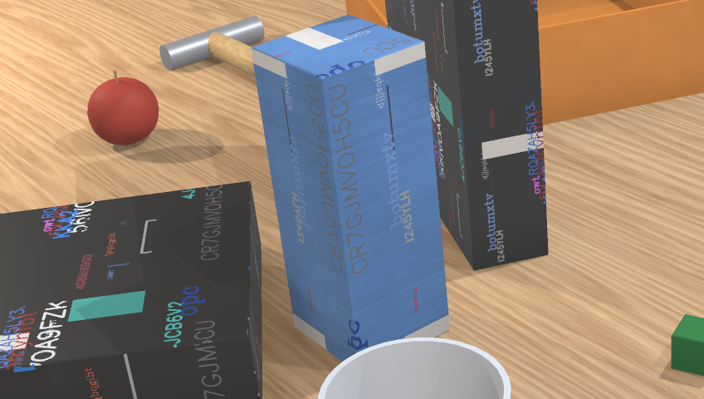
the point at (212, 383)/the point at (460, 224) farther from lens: the point at (460, 224)
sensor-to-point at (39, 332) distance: 28.9 in
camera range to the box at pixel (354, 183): 27.6 in
